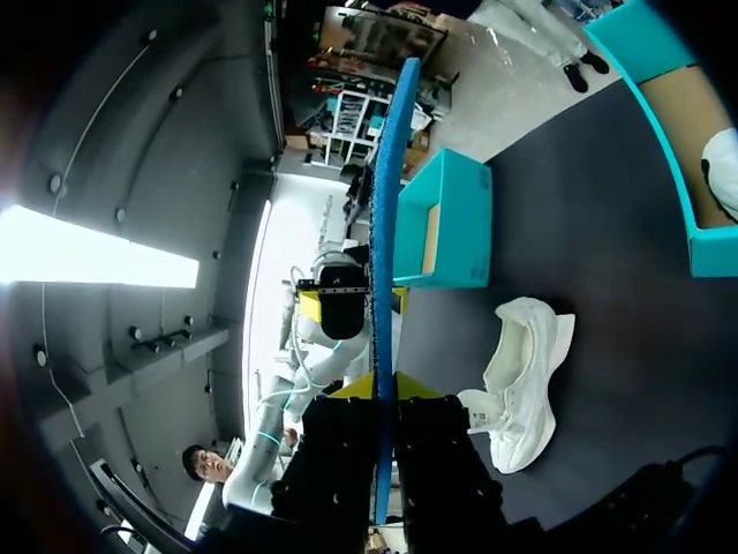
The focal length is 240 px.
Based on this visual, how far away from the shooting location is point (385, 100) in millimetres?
2541

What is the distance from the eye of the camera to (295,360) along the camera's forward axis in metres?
1.49

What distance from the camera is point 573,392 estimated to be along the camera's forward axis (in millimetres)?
247

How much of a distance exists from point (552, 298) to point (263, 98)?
14.603ft

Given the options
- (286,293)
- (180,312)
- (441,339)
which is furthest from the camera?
(180,312)

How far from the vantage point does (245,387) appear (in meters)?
4.21

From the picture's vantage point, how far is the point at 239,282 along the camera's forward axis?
4.28 meters

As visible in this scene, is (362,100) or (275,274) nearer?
(362,100)

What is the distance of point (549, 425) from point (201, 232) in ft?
15.41

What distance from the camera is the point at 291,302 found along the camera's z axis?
166.0 centimetres

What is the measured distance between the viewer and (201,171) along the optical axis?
8.677ft

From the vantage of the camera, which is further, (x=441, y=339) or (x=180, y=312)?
(x=180, y=312)

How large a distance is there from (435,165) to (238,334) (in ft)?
16.71

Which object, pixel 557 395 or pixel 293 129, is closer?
pixel 557 395

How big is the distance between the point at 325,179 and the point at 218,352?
4357 mm

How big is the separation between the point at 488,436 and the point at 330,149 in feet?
16.29

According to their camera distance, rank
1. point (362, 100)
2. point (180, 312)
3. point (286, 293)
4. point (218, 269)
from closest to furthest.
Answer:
point (286, 293), point (362, 100), point (180, 312), point (218, 269)

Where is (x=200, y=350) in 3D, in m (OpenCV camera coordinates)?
(-3.060, 1.080, 2.985)

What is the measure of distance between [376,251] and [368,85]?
3280 millimetres

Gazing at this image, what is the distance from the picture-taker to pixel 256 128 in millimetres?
3193

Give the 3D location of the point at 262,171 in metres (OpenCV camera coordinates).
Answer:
(-2.694, -2.428, 4.322)

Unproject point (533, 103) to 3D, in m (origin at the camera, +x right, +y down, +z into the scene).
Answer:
(1.063, -1.318, 1.153)

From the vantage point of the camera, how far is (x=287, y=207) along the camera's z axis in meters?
4.53
